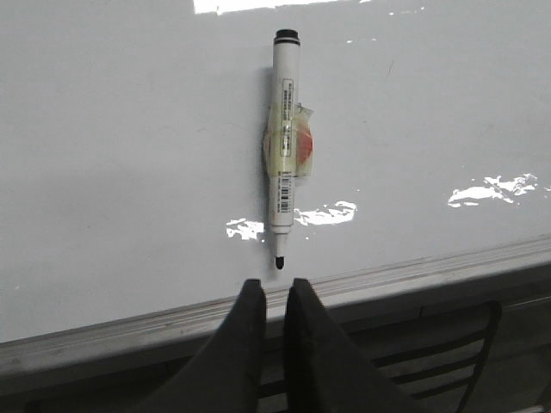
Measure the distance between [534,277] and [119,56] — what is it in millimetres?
305

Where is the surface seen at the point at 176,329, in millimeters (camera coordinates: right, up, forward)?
(-58, -81, 249)

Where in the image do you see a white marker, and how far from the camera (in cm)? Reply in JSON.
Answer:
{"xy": [284, 146], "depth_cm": 24.2}

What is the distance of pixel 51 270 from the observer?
24.1 centimetres

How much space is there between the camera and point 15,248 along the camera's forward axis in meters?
0.239

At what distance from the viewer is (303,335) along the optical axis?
84 mm

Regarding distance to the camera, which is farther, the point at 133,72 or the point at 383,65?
the point at 383,65

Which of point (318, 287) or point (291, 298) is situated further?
point (318, 287)

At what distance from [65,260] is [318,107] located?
0.175 m

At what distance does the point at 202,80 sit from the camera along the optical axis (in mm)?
259

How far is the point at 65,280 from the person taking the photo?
0.795ft

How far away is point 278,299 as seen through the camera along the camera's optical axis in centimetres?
26.1

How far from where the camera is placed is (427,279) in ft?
0.917

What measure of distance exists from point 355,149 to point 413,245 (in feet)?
0.243

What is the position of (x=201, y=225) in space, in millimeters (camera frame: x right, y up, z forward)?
(-45, -22, 255)

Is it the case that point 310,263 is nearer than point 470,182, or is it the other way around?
point 310,263

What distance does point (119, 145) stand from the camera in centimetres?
24.9

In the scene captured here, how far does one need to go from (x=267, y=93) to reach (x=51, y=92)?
0.409 feet
